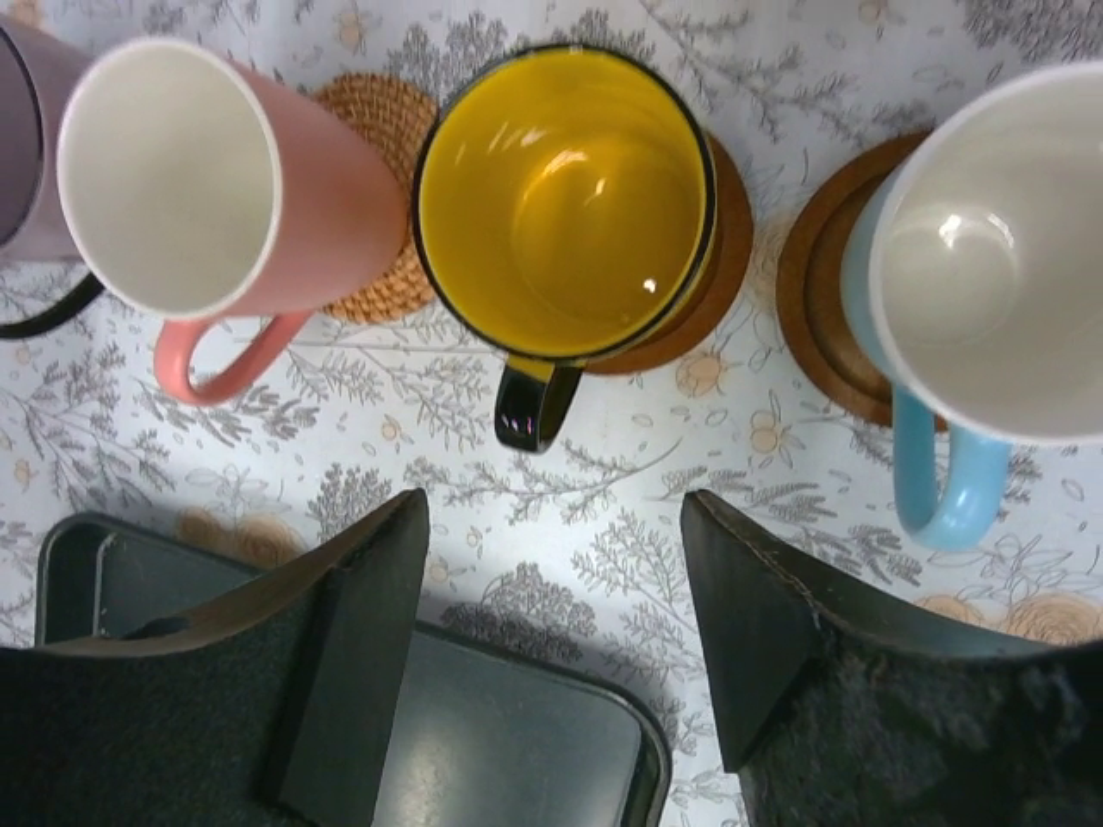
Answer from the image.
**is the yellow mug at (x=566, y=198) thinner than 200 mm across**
Yes

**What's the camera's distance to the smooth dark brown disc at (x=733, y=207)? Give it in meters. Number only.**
0.256

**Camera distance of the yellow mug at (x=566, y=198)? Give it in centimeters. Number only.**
27.0

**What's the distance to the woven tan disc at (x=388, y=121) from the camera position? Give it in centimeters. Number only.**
28.8

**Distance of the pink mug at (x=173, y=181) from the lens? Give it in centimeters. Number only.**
23.4

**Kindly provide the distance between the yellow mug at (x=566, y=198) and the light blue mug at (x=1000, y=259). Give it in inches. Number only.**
6.3

